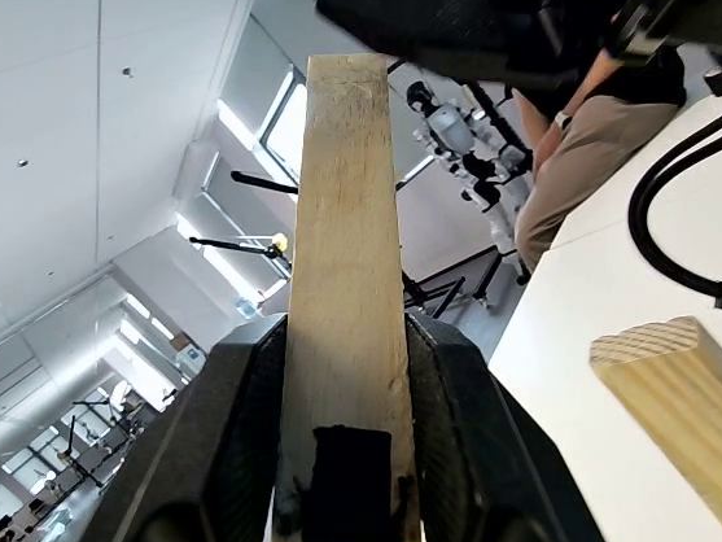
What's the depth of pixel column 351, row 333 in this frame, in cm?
8.7

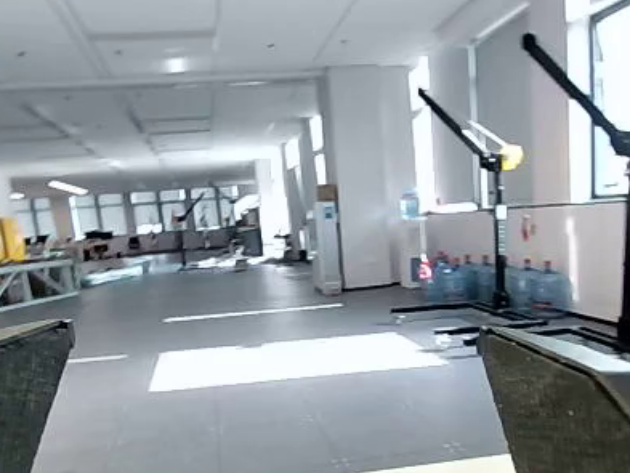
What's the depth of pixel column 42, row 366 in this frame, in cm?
8.1

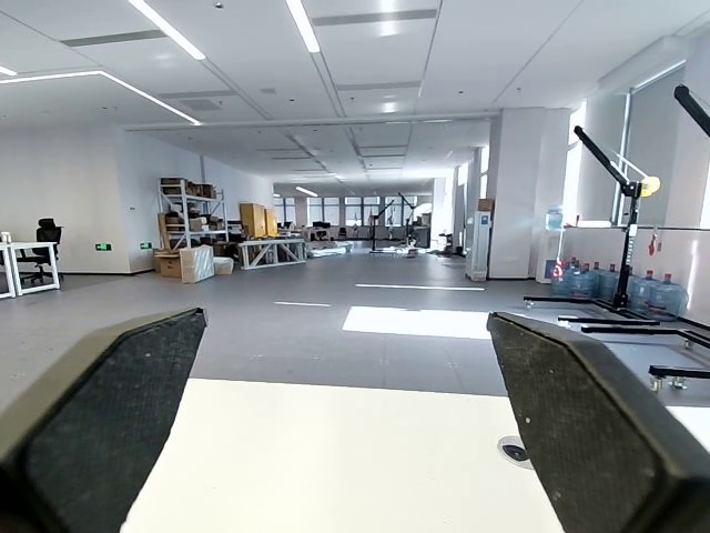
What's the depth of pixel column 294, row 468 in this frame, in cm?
37.4

